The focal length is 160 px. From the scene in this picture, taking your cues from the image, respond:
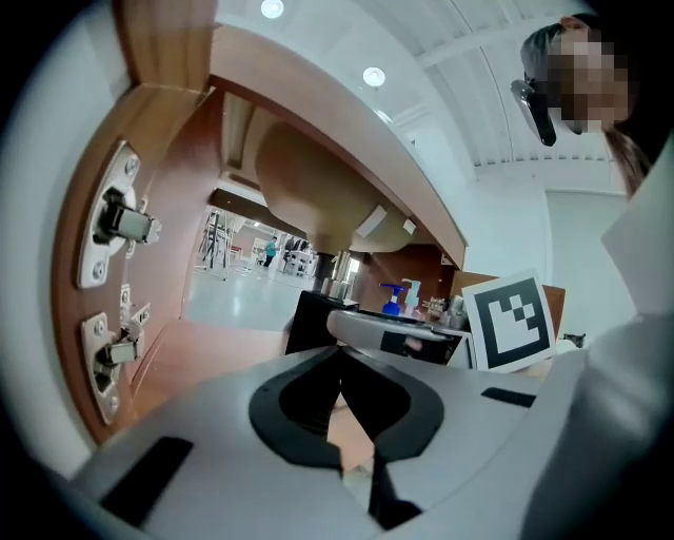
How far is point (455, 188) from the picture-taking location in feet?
7.159

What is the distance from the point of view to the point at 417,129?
9.989 feet

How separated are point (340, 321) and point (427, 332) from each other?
75 millimetres

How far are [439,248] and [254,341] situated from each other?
37.3 cm

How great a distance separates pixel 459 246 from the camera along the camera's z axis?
0.316m

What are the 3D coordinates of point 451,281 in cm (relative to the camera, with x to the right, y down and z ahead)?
(29.1, 3.4, 36.3)

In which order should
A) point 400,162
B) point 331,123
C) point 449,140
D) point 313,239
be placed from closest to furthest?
point 331,123
point 400,162
point 313,239
point 449,140

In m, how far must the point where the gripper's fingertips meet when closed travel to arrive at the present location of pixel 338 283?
0.085

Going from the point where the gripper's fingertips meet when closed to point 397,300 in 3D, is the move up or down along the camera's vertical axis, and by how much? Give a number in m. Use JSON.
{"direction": "down", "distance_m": 0.047}

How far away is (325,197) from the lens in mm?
216

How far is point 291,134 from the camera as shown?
15.6 centimetres

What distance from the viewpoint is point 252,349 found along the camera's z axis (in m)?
0.229

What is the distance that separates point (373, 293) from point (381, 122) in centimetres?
49.7

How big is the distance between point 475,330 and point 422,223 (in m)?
0.148

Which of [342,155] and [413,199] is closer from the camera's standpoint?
[342,155]

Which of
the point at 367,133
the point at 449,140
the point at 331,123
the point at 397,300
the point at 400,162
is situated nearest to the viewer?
the point at 331,123

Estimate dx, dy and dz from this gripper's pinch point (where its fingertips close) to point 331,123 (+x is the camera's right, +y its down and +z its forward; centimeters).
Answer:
(-1.4, -16.5, -1.1)

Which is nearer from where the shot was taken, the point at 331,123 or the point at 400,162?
the point at 331,123

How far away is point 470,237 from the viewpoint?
6.297 feet

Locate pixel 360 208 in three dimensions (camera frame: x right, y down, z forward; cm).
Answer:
(3.4, -9.2, 23.6)

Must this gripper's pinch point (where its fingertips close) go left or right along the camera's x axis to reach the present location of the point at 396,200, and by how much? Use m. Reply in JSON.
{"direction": "right", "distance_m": 0.055}

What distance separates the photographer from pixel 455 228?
286 millimetres

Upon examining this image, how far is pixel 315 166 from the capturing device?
0.180m

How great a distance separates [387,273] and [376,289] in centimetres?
6.7

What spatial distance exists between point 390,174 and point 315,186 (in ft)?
0.340

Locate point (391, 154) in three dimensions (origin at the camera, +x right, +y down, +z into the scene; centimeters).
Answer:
(5.5, -11.9, 14.2)

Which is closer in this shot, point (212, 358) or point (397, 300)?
point (212, 358)
